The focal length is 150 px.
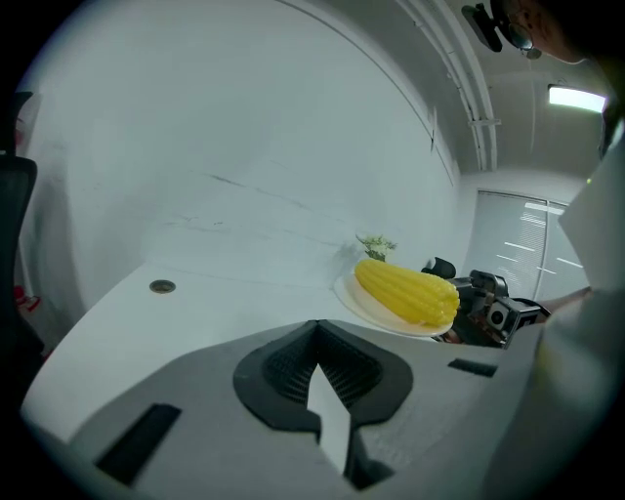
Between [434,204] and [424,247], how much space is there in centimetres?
44.2

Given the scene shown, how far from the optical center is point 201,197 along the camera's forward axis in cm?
38.4

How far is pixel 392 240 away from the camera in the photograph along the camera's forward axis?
0.902 m

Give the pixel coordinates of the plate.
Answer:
[361,301]

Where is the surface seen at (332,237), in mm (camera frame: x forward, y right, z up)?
(658, 83, 51)

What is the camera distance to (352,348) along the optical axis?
71 mm

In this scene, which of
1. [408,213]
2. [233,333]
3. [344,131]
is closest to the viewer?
[233,333]

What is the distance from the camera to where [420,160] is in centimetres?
92.5

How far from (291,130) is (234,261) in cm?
52.5

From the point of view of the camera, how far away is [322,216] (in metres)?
0.610

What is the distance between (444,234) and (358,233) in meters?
1.676

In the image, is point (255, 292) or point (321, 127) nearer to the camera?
point (255, 292)

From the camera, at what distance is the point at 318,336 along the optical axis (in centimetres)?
9.8

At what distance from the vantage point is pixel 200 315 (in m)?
0.258

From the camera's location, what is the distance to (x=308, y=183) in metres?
0.546

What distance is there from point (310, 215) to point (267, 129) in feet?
1.181

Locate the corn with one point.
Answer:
(404, 290)

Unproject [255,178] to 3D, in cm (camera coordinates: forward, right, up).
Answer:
(45.1, -19.8, 24.0)

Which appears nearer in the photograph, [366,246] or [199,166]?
[199,166]
